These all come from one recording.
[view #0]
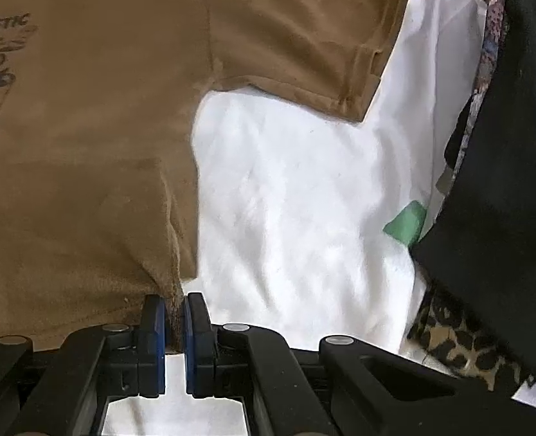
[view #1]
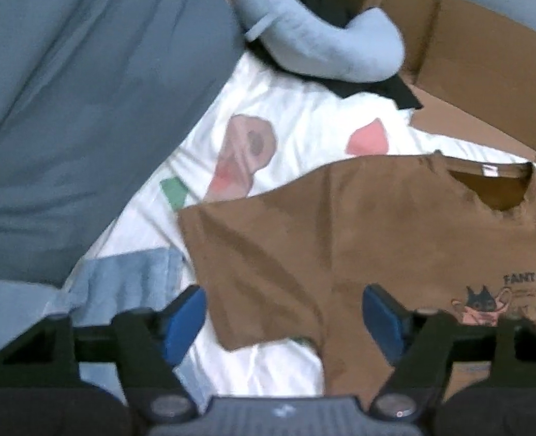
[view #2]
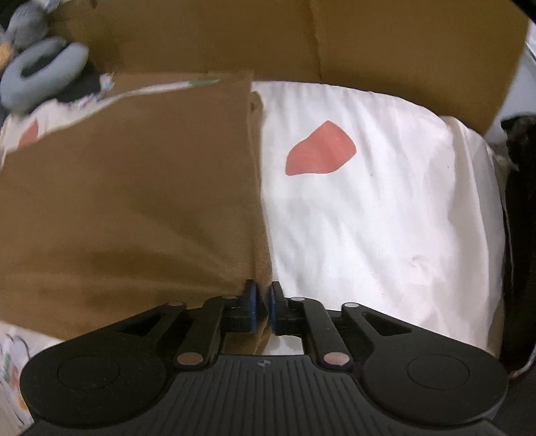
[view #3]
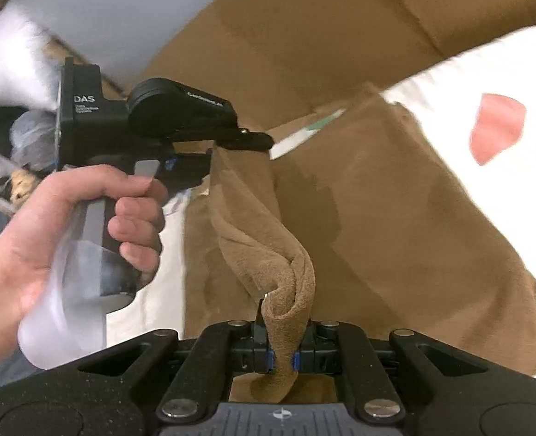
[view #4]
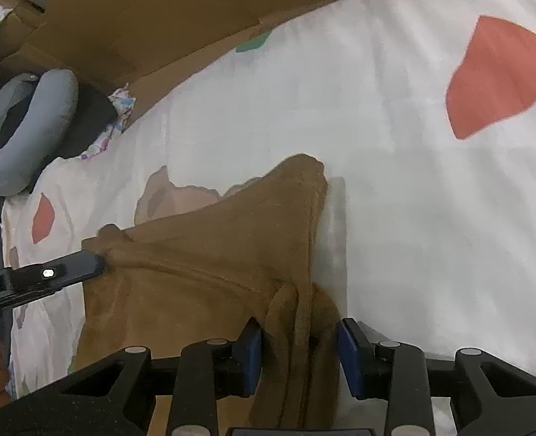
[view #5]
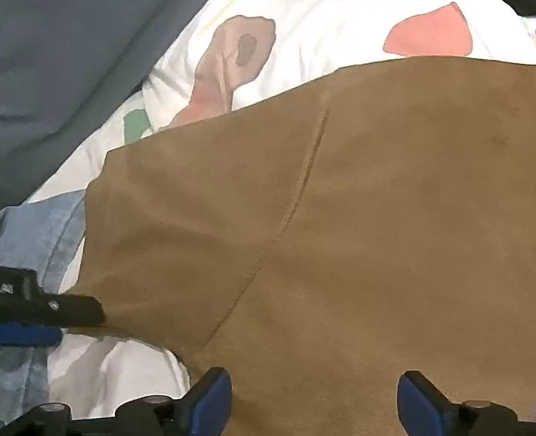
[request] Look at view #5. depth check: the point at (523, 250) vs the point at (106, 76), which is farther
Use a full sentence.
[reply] Depth comparison of the point at (523, 250) and the point at (106, 76): the farther is the point at (106, 76).
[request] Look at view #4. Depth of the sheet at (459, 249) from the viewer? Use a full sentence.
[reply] The sheet at (459, 249) lies at roughly 14.1 cm from the camera.
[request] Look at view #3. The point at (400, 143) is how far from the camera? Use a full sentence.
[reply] The point at (400, 143) lies at roughly 26.9 cm from the camera.
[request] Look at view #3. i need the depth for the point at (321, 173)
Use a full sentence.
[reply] The camera sees the point at (321, 173) at a depth of 33.7 cm.
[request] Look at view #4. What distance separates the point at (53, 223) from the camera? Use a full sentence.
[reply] From the look of it, the point at (53, 223) is 48.6 cm from the camera.
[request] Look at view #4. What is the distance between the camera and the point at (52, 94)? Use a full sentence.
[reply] The z-distance from the camera to the point at (52, 94) is 52.9 cm.
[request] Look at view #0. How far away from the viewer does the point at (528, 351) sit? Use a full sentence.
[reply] The camera is separated from the point at (528, 351) by 27.1 cm.
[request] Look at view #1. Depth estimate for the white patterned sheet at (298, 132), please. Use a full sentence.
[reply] In camera coordinates, the white patterned sheet at (298, 132) has a depth of 49.5 cm.
